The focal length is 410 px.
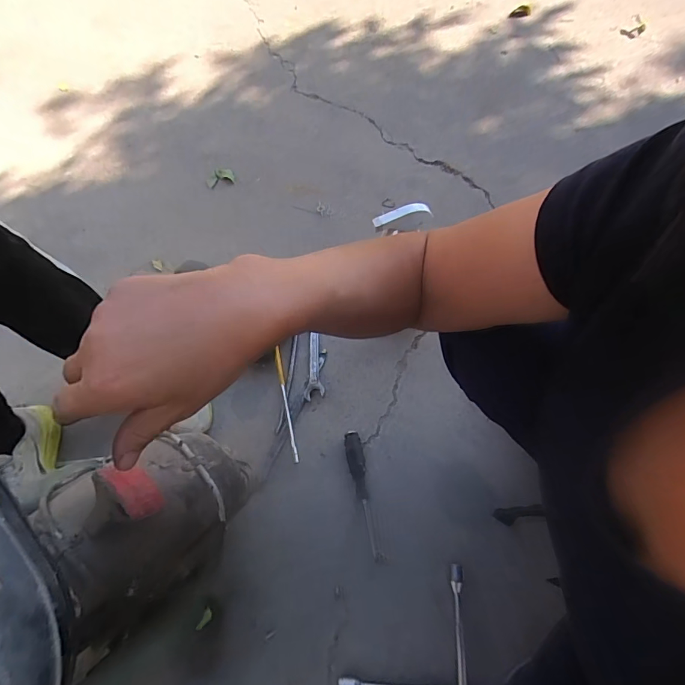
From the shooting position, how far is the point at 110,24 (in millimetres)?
1311

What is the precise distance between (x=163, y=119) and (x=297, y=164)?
1.421 feet

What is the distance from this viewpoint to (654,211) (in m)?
0.211

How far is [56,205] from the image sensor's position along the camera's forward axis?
1.052 metres

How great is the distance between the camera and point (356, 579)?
66.4 centimetres

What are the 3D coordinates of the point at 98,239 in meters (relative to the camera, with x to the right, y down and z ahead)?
(-0.589, -0.249, 1.000)

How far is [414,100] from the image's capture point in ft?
3.567

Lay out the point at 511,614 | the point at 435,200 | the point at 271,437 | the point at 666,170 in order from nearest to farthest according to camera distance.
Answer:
1. the point at 666,170
2. the point at 511,614
3. the point at 271,437
4. the point at 435,200

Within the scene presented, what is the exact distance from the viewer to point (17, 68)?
1.285 meters

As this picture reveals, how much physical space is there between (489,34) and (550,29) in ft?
0.538

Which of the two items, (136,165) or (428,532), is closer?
(428,532)

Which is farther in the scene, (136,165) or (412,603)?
(136,165)

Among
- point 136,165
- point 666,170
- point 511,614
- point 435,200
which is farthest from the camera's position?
point 136,165

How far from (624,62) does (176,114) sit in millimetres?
1173

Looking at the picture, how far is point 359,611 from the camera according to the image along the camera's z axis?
64.4 cm

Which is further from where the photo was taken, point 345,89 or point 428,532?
point 345,89

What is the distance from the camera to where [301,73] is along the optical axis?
1.164 m

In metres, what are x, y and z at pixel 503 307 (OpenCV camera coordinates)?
(0.127, -0.027, 0.326)

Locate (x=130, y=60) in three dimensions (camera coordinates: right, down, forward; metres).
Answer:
(-0.704, -0.935, 1.374)

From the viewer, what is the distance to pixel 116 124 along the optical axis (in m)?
1.159

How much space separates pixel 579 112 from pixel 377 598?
112.3 centimetres

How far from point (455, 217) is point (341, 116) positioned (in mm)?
422

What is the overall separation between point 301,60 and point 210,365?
4.181 feet
